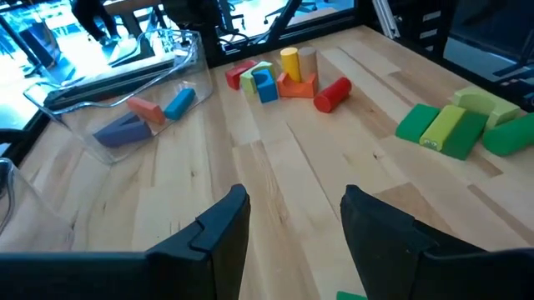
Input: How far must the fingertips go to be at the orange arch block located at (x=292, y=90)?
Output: Looks like 357mm.
